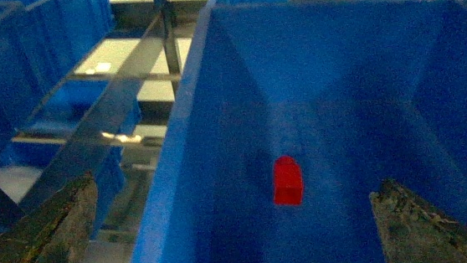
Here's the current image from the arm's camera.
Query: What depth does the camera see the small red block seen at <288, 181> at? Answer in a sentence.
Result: Measured from the camera, the small red block seen at <288, 181> is 15.6 inches away.
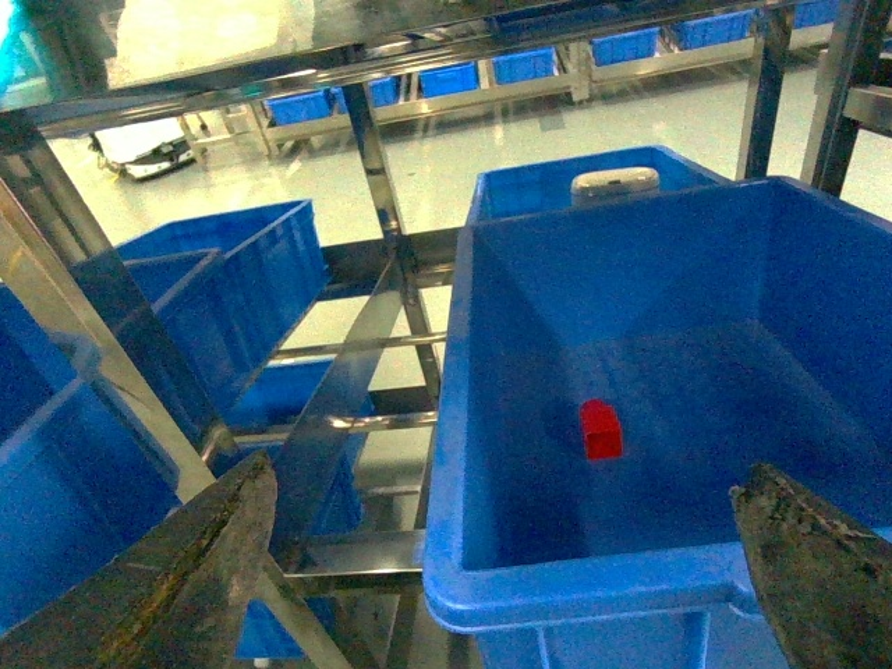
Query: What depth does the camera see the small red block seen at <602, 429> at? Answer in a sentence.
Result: Measured from the camera, the small red block seen at <602, 429> is 19.7 inches away.
